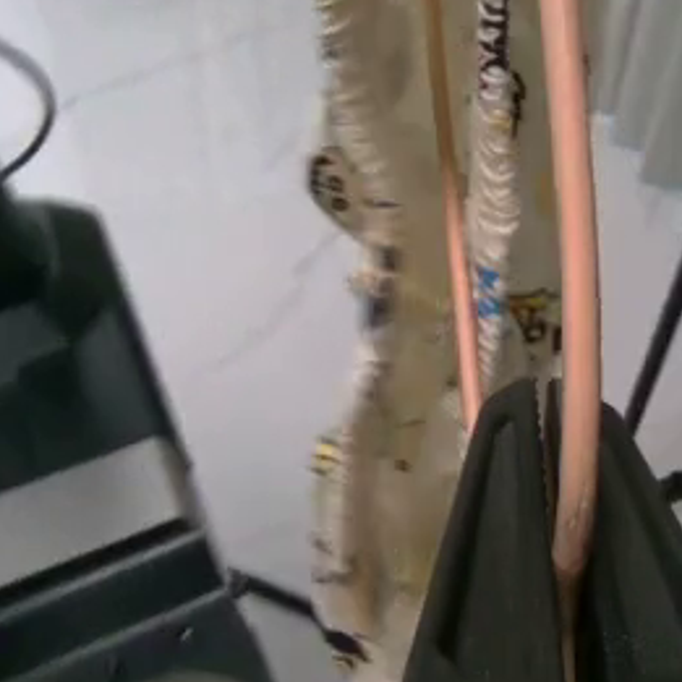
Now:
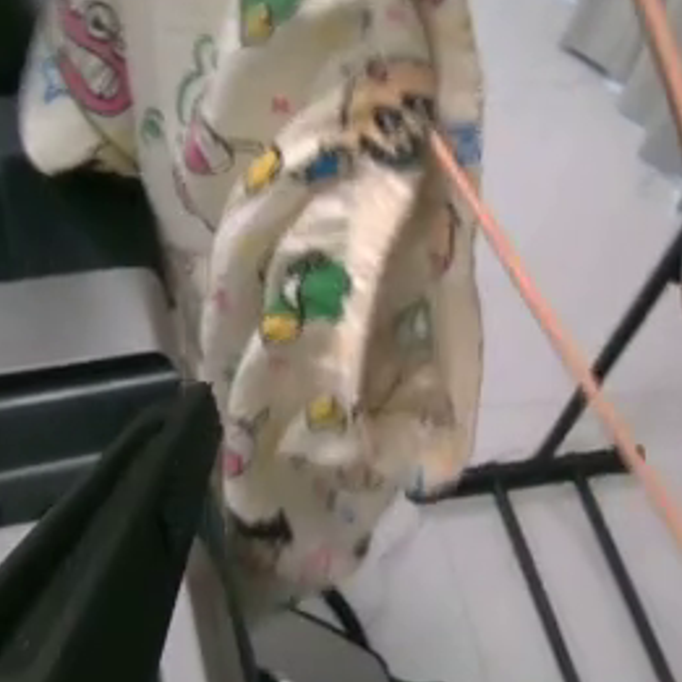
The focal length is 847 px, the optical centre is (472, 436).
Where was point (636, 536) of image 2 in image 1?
out of view
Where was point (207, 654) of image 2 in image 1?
out of view
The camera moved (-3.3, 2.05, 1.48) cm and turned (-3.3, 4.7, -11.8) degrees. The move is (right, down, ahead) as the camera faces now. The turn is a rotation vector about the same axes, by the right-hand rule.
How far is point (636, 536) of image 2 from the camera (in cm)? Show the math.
In image 1: out of view, so can't triangulate
Depth by eye ~ 131.9 cm
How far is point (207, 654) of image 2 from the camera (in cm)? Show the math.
In image 1: out of view, so can't triangulate
Depth by eye ~ 31.6 cm
